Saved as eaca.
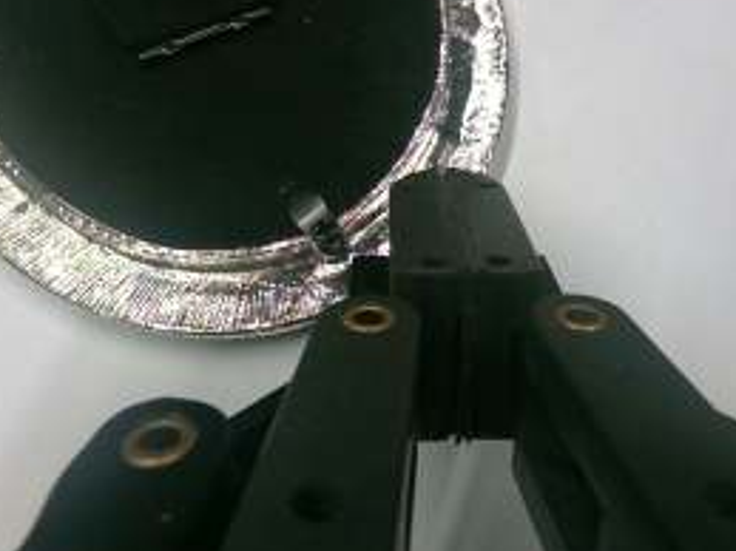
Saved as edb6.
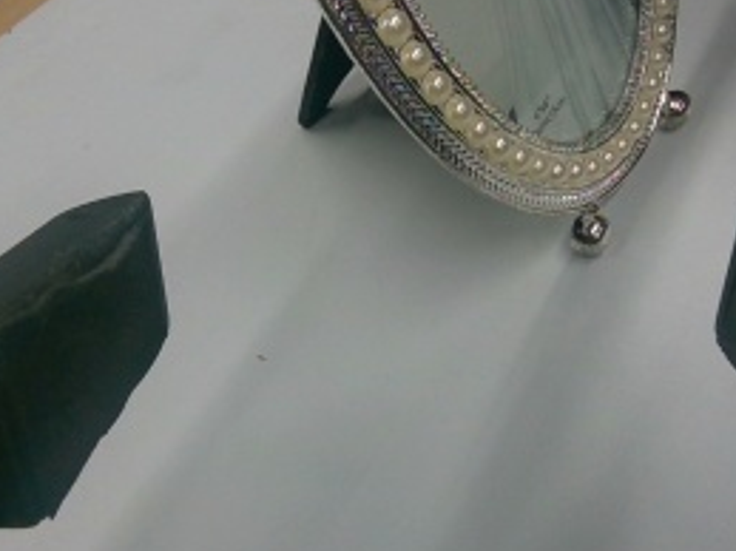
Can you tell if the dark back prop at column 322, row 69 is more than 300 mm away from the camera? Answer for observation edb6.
no
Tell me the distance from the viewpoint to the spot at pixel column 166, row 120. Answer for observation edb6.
about 266 mm
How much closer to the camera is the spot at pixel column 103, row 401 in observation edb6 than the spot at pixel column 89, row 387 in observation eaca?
31 mm
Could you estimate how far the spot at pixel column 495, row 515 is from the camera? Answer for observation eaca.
about 96 mm
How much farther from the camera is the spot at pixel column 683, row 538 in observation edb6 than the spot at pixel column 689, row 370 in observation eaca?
32 mm
